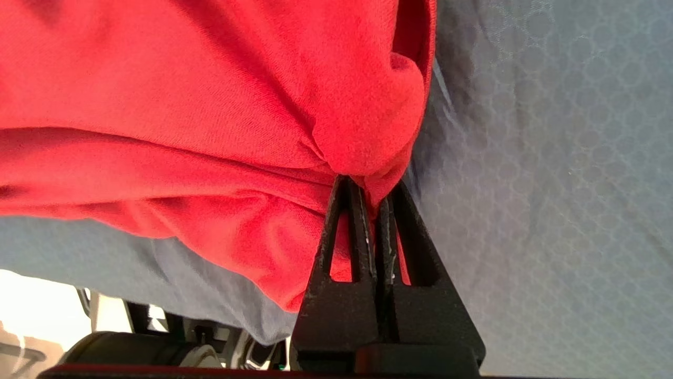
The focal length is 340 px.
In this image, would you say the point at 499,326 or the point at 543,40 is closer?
the point at 543,40

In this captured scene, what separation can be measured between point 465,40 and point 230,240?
0.376 feet

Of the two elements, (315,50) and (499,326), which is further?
(499,326)

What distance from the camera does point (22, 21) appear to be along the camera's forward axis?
121 mm

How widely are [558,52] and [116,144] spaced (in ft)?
0.54

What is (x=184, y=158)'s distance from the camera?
13.0 cm

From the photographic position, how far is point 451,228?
137 mm

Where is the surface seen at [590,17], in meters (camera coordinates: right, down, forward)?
(0.078, -0.054, 0.104)

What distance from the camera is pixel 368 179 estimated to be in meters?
0.11

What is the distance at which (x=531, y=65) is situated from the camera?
11.2 centimetres

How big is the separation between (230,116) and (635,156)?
14.1 centimetres

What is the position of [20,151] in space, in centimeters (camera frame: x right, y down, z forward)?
(-13.4, -1.7, 14.2)

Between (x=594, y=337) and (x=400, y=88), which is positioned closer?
(x=400, y=88)

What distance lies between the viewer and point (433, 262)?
0.09m

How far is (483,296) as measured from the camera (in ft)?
0.48

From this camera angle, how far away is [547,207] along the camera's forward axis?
127 millimetres

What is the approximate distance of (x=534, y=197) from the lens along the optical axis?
0.416 feet

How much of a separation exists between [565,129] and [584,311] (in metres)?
0.08

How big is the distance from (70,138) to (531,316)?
0.685 feet

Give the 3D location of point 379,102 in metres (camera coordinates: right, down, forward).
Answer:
(0.012, -0.025, 0.096)

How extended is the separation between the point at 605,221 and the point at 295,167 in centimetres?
11.7
